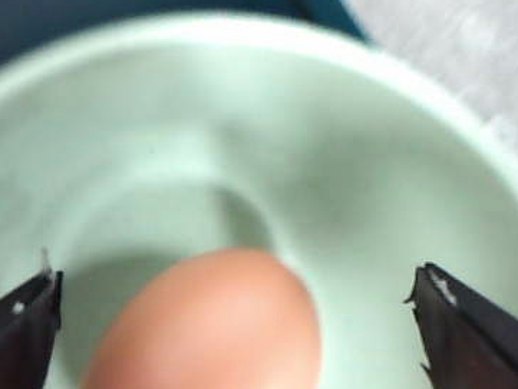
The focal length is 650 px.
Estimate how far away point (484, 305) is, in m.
0.11
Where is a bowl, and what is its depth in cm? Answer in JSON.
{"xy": [135, 145], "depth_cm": 15.0}
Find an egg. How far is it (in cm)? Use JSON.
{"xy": [203, 373], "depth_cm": 12.1}
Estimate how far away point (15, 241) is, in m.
0.14
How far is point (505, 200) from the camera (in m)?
0.12
